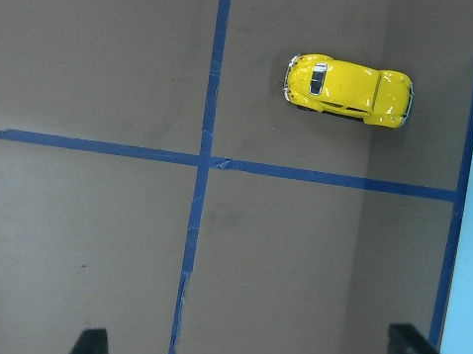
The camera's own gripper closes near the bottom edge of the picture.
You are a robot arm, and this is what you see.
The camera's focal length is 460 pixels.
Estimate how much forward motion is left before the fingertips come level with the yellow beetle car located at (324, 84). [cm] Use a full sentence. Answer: The fingertips would draw even with the yellow beetle car located at (324, 84) after a forward move of 23.2 centimetres.
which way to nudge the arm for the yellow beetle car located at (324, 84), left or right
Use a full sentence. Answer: The yellow beetle car located at (324, 84) lies to the gripper's right.
